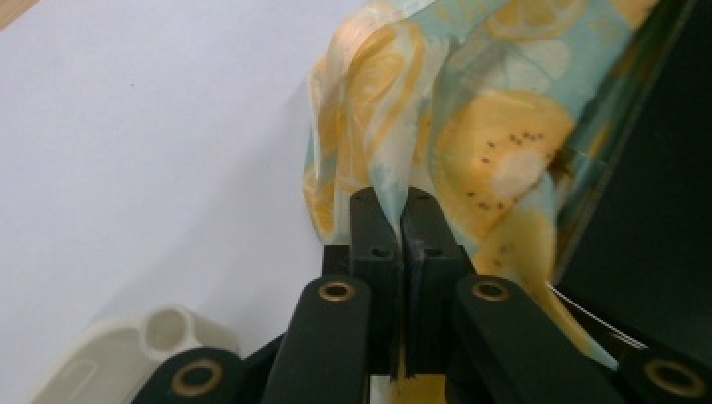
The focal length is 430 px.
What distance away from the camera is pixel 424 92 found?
0.324ft

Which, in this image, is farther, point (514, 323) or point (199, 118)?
point (199, 118)

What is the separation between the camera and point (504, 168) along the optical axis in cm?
13.0

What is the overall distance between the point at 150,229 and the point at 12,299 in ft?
0.210

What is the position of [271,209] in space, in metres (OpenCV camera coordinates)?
(-0.035, 0.003, 0.179)

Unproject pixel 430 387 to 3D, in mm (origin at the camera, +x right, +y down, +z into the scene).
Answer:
(15, 37, 87)

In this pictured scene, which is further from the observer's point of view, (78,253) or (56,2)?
(56,2)

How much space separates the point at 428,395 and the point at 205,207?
129 millimetres

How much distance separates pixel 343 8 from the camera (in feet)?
0.732

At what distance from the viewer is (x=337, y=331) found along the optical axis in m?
0.063

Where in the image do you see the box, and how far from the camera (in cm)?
(689, 205), 10.4 cm

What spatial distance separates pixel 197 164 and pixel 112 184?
4.2cm

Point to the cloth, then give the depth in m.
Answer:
[488,148], 0.133 m

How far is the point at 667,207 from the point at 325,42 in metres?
0.164

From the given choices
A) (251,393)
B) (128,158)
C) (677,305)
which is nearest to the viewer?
(251,393)

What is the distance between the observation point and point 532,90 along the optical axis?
5.47 inches

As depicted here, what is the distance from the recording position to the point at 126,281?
17.3 centimetres

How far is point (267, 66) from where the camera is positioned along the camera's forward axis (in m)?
0.213

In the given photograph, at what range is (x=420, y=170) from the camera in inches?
4.49
